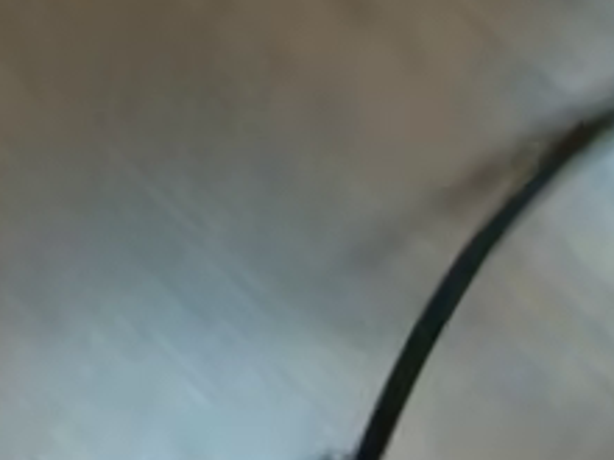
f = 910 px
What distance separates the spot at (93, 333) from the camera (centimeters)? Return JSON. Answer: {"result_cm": 18.2}
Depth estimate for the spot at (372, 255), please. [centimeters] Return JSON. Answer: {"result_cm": 16.8}
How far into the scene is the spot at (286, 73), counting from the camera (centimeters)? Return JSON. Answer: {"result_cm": 16.0}
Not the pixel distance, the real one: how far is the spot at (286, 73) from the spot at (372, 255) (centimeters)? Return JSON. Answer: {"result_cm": 3.7}
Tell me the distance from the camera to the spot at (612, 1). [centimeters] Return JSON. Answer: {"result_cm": 14.8}
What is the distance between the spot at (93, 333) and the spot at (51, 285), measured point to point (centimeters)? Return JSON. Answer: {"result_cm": 1.3}
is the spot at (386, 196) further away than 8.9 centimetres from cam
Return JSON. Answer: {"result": true}
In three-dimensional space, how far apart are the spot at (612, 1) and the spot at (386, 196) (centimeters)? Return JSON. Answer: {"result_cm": 5.0}
